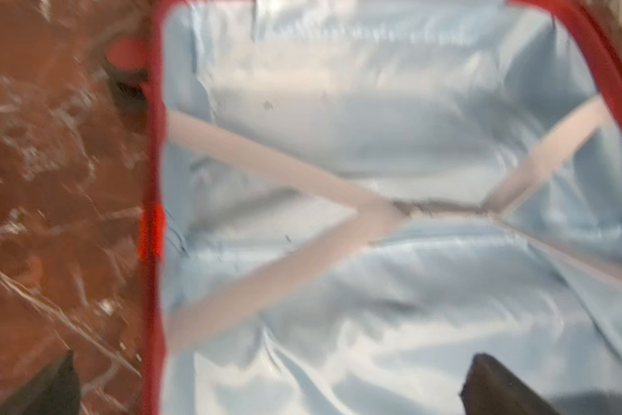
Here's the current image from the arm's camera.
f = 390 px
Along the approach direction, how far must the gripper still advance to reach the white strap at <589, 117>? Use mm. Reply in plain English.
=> Measured along the approach axis, the fingertips are short of the white strap at <589, 117> by 276 mm.
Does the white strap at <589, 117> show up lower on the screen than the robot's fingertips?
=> No.
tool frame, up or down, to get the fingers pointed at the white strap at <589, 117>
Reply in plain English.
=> To aim directly at the white strap at <589, 117>, the end effector must shift, in its own frame, down.
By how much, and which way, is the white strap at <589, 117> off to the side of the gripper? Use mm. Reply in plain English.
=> Taken left-right from the claw, the white strap at <589, 117> is located 299 mm to the right.
